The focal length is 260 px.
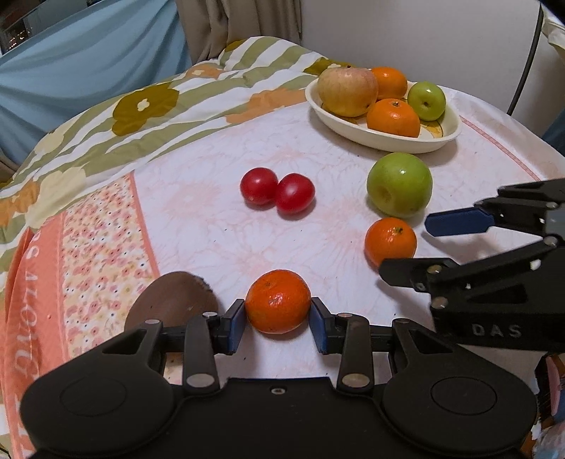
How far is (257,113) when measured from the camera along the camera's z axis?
2.118ft

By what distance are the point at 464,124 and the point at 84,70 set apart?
149.0cm

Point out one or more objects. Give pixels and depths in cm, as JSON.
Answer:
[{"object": "tangerine", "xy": [278, 306], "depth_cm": 13.2}]

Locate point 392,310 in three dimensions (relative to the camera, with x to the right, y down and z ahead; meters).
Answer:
(0.076, 0.043, 0.159)

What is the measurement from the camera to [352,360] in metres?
0.072

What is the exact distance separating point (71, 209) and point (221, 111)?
551 mm

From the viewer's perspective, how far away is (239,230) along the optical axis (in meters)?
0.206

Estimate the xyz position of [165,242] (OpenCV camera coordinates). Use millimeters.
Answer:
(-94, -3, 206)

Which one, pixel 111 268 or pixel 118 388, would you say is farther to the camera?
pixel 111 268

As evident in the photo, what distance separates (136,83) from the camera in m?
1.027

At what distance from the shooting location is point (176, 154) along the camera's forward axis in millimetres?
278

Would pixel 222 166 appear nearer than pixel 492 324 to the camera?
No

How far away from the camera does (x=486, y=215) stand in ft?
0.407

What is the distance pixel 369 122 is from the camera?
0.772 feet

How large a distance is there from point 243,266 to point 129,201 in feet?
0.503

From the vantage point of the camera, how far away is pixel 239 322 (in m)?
0.125

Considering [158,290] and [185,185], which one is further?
[185,185]

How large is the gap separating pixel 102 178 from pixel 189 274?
60.5cm
